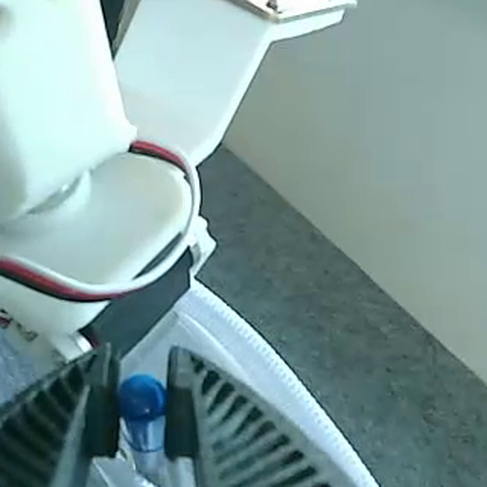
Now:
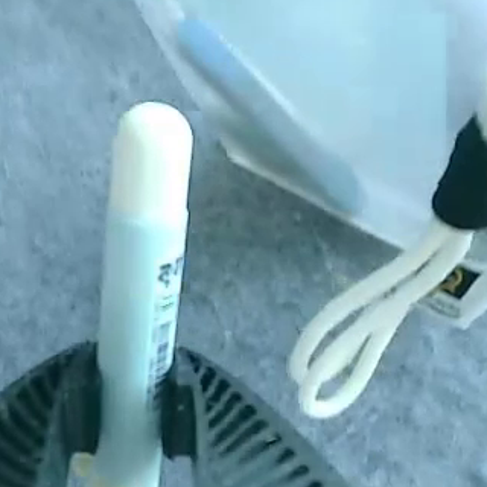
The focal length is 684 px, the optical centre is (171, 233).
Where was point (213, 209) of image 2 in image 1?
out of view
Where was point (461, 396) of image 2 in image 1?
out of view
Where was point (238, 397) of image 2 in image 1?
on the gripper
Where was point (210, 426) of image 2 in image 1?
on the gripper
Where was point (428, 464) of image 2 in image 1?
out of view
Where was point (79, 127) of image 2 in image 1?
out of view
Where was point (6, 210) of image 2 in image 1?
out of view
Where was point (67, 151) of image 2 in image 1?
out of view
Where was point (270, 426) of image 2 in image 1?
on the gripper
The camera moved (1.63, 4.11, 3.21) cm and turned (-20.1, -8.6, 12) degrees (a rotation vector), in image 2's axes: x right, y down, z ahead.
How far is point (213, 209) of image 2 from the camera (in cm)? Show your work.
In image 1: out of view, so can't triangulate
Estimated depth ≈ 32.3 cm
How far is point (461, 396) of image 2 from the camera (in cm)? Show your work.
In image 1: out of view, so can't triangulate
Estimated depth ≈ 28.0 cm
